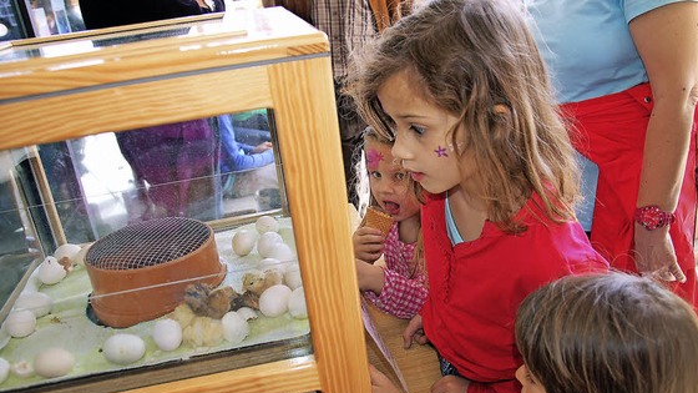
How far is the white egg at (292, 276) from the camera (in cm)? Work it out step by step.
Edges: (290, 264), (294, 289)
Real size ≈ 3.0 cm
Apparent size = √((294 - 290)² + (289 - 264)²) = 25 px
Focal length ≈ 650 px
Depth = focal length × real size / apparent size = 650 × 3.0 / 25 = 78.0 cm
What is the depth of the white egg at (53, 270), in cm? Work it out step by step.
Edges: (37, 270), (66, 270)
Real size ≈ 4.0 cm
Apparent size = 66 - 37 = 29 px
Depth = focal length × real size / apparent size = 650 × 4.0 / 29 = 89.7 cm
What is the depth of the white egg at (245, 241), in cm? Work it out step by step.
Edges: (244, 229), (244, 256)
Real size ≈ 3.5 cm
Apparent size = 256 - 229 = 27 px
Depth = focal length × real size / apparent size = 650 × 3.5 / 27 = 84.3 cm
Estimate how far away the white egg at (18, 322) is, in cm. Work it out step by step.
Edges: (4, 323), (36, 323)
Real size ≈ 4.0 cm
Apparent size = 36 - 4 = 32 px
Depth = focal length × real size / apparent size = 650 × 4.0 / 32 = 81.2 cm
